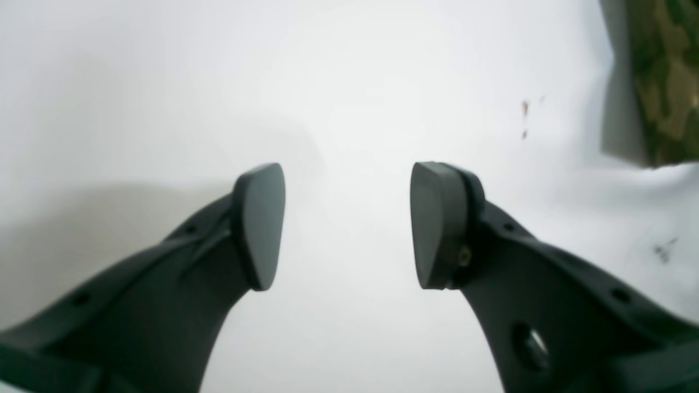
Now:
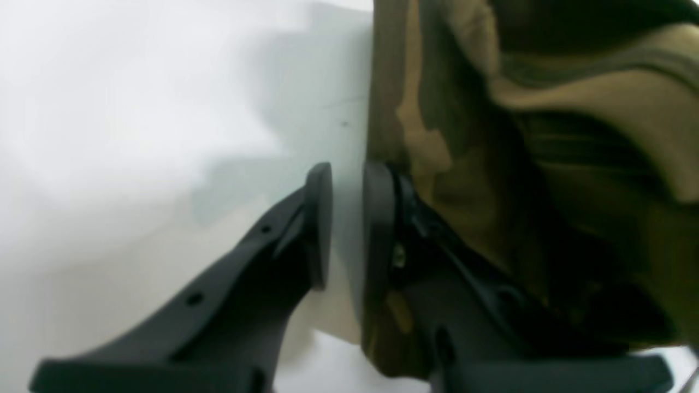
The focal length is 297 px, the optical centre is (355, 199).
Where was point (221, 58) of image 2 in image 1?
out of view
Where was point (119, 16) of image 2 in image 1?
out of view
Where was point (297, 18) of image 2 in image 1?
out of view
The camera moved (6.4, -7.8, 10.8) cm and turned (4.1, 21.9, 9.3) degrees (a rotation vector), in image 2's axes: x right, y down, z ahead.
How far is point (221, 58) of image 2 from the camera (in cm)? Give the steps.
In image 1: out of view, so can't triangulate
Estimated depth ≈ 11.3 cm
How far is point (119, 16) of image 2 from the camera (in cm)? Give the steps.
In image 1: out of view, so can't triangulate
Estimated depth ≈ 10.6 cm
